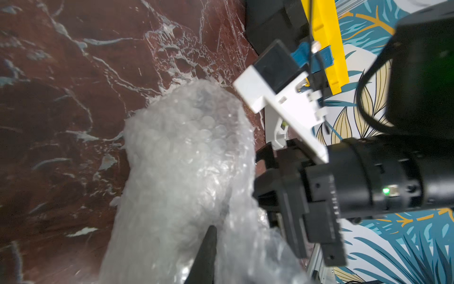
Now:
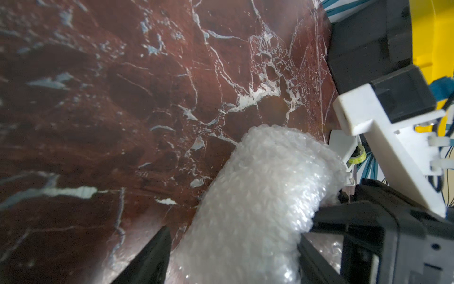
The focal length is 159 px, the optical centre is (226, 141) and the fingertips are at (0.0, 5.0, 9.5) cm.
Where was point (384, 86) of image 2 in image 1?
[262, 64]
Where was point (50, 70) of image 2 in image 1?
out of view
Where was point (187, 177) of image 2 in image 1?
[103, 199]
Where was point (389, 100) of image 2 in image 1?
[269, 75]
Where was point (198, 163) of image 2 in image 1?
[114, 181]
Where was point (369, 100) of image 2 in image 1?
[255, 79]
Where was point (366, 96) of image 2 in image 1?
[252, 76]
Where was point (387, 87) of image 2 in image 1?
[264, 64]
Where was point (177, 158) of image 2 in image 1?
[84, 186]
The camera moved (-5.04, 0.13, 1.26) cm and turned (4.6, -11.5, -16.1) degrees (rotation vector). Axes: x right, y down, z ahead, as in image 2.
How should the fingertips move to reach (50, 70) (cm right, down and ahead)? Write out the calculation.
Match in image 1: out of view, so can't triangulate
Depth by eye ≈ 8.3 cm
Right of the camera ≈ -9.3 cm
Down from the camera ≈ -3.5 cm
From the fingertips = (right, down, depth) - fingertips = (-9.3, -3.5, 8.3) - (0.0, 5.0, 9.5) = (-9.3, -8.5, -1.2) cm
Would closing now pinch that exact spot? no
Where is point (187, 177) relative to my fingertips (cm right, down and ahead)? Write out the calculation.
Match in image 1: (103, 199)
Lens distortion: small
Without the rotation = (103, 199) rotated by (-4.6, 11.5, 16.1) degrees = (134, 176)
Shift in x = 134 - 187 = -53 px
Pixels from centre = 134 - 226 = -92 px
Depth = (focal length · move right - pixels from centre · move ahead) / shift = (159 · (-5.04) - (-92) · 1.26) / (-53) = (-801.36 - (-115.92)) / (-53) = -685.44 / (-53) = 12.9 cm
Right of the camera = (x - centre x) · depth / focal length = (187 - 226) · 12.9 / 159 = -3.2 cm
Down from the camera = (y - centre y) · depth / focal length = (177 - 141) · 12.9 / 159 = 2.9 cm
From the fingertips = (right, down, depth) - fingertips = (-3.2, 2.9, 12.9) - (0.0, 5.0, 9.5) = (-3.2, -2.1, 3.4) cm
Would closing now pinch that exact spot? no
